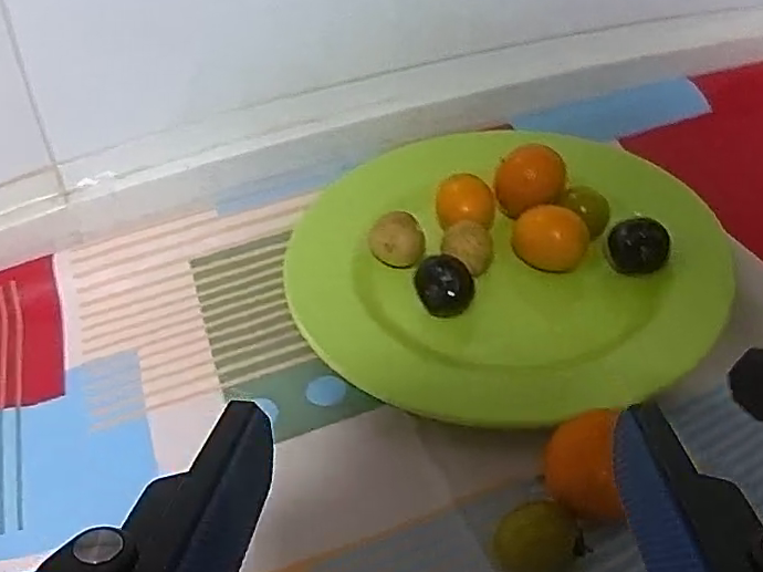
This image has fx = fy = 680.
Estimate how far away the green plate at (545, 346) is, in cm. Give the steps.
Real size: about 21.5 cm
Opposite edges: (284, 279), (733, 279)
Apparent size = 733 - 284 = 449 px
Distance = focal length * real size / apparent size = 680 * 21.5 / 449 = 32.6 cm
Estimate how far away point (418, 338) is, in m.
0.304
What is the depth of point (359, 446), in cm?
26.4
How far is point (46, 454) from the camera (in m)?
0.258
